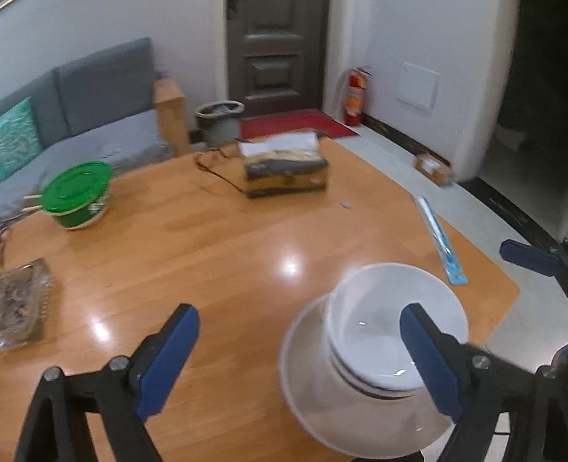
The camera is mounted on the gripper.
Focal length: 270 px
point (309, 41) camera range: 185.2 centimetres
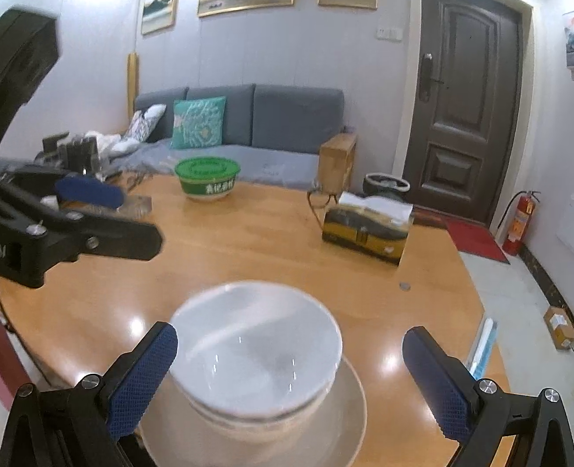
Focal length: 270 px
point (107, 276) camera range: 39.8 centimetres
